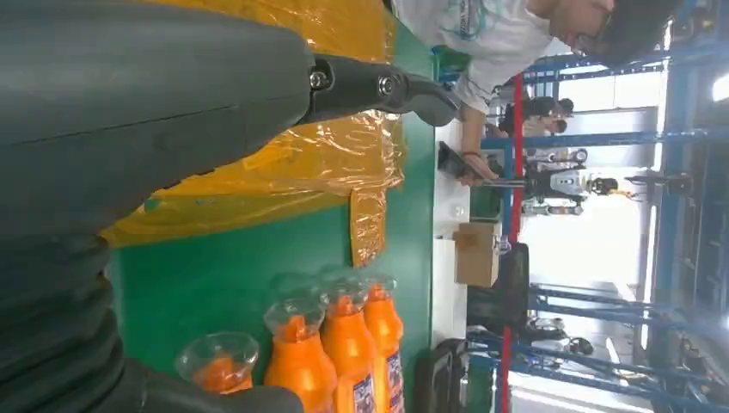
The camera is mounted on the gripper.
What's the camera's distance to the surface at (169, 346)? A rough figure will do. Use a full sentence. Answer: Along the camera's viewing axis, the surface at (169, 346) is 283 millimetres out.
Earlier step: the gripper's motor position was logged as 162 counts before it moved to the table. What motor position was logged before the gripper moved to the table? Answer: 162 counts
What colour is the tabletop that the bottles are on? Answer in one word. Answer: Green
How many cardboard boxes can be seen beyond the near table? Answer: There is one cardboard box.
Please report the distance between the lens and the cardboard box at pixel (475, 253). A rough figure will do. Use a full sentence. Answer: The cardboard box at pixel (475, 253) has a depth from the camera of 1211 millimetres.
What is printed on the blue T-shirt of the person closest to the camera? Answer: The T-shirt isn't blue; it is white, with a teal design on it.
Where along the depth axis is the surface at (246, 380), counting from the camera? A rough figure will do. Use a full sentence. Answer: The surface at (246, 380) has a depth from the camera of 300 millimetres.
